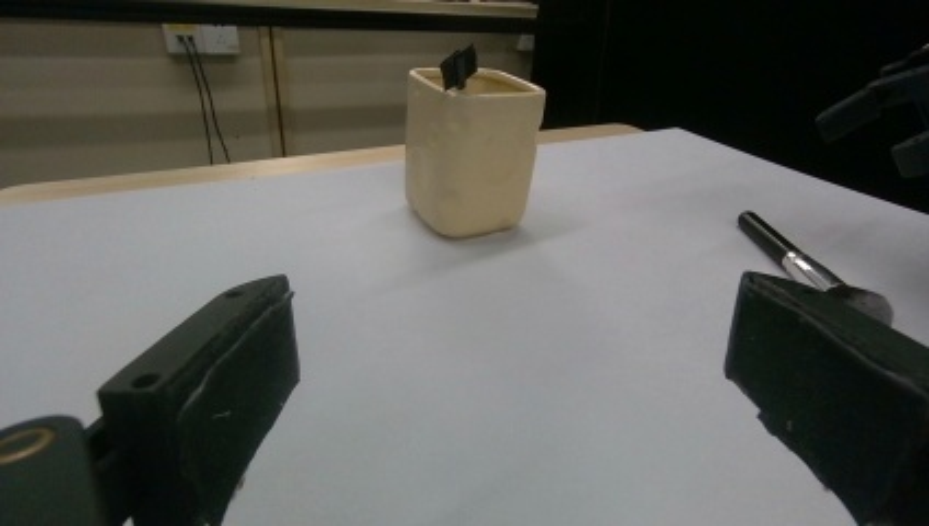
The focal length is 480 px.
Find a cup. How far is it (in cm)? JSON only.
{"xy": [472, 152], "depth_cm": 31.9}
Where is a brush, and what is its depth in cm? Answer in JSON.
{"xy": [813, 270], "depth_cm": 33.9}
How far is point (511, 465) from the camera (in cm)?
20.0
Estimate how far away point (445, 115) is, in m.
0.307
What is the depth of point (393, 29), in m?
1.113
